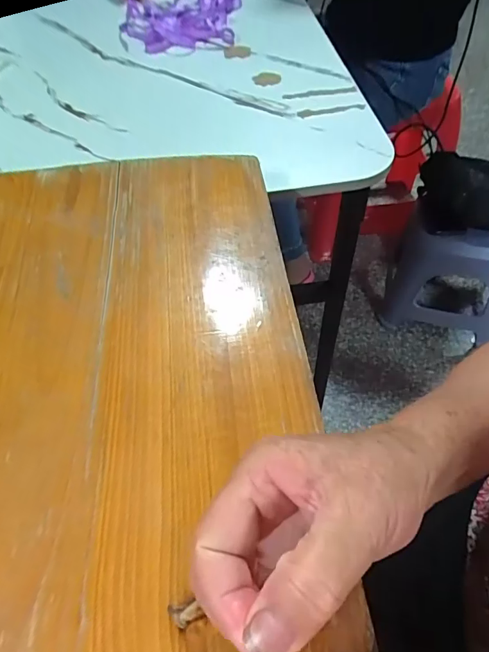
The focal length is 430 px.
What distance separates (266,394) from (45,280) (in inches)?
7.92

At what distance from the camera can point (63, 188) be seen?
42.4 centimetres

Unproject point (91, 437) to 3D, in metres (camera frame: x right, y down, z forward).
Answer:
(-0.097, 0.071, 0.278)

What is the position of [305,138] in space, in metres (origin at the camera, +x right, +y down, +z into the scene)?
(0.085, -0.262, 0.604)

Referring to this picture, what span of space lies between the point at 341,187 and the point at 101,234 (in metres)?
0.27

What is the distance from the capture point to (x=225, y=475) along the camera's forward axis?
263mm

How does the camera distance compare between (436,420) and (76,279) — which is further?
(76,279)

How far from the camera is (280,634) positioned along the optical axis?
14.1 cm

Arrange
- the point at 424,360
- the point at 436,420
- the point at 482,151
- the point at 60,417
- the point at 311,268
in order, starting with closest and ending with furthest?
the point at 436,420 < the point at 60,417 < the point at 424,360 < the point at 311,268 < the point at 482,151

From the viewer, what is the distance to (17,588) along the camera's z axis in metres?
0.23

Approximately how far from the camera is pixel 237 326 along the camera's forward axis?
1.078 ft

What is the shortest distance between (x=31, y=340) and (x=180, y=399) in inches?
4.70

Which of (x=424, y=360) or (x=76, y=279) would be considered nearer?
(x=76, y=279)

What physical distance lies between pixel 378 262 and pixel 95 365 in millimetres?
1194

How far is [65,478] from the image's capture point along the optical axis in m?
0.27

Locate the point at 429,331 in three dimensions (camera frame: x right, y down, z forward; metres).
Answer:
(0.520, 0.017, 1.205)

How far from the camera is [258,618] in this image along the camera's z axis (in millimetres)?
146

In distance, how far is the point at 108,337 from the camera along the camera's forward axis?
32.2 centimetres

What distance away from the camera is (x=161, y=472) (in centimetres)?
26.4

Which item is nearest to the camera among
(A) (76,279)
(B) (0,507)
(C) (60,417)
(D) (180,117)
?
(B) (0,507)

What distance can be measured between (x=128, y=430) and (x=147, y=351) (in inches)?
2.37

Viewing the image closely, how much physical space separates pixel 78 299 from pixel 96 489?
14.9cm
